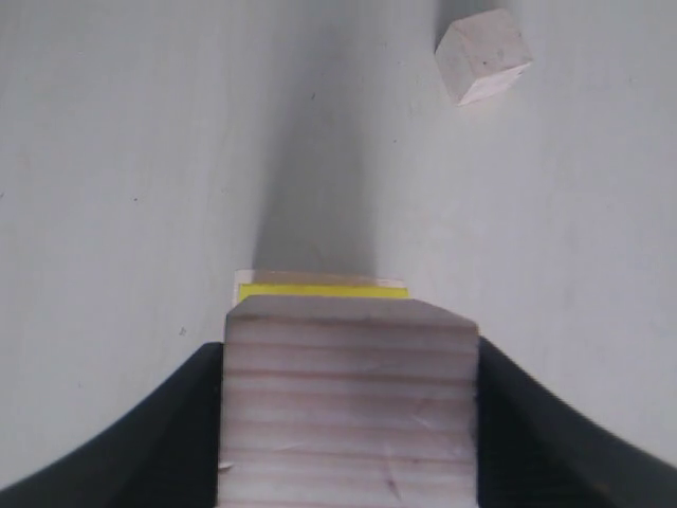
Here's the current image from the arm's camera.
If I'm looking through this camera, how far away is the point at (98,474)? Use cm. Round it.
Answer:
approx. 7 centimeters
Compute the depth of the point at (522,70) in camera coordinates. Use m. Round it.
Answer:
approx. 0.33 meters
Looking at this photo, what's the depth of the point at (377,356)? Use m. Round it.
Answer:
approx. 0.10 meters
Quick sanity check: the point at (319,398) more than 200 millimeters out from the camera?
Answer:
no
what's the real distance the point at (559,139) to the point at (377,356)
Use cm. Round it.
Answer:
approx. 31 centimeters
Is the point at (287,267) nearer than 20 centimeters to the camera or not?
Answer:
no
